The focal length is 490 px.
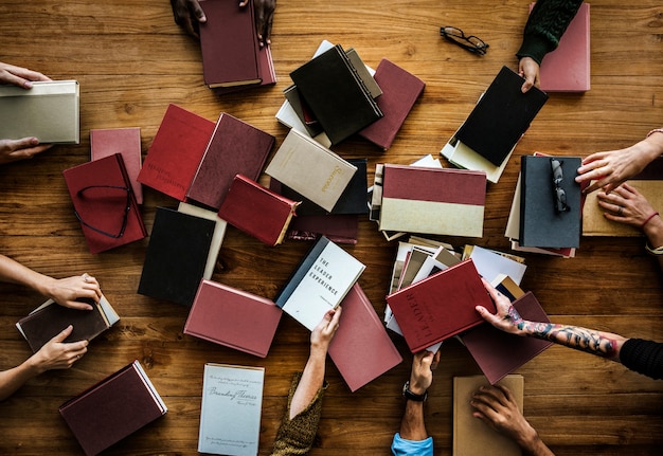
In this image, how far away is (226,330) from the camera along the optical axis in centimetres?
166

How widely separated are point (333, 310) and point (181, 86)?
0.93 meters

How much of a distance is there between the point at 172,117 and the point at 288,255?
23.7 inches

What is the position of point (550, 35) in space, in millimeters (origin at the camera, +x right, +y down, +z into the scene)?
(706, -623, 1596)

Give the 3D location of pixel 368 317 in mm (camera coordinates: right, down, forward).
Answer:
(124, 305, 1674)

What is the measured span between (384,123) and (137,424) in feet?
4.34

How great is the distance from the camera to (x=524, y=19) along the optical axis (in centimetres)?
170

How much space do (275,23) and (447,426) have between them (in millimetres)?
1535

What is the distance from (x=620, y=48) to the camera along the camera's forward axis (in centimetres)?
172

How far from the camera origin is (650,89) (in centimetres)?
172

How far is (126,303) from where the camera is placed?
68.1 inches

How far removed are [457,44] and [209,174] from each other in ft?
3.13

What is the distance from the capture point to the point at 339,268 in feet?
5.42

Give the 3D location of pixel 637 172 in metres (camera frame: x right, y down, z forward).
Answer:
(0.98, -0.18, 1.58)

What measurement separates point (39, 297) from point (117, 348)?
323mm

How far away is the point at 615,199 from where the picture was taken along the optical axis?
1.65m

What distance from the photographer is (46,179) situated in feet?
5.66

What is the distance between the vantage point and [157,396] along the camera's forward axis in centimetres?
172
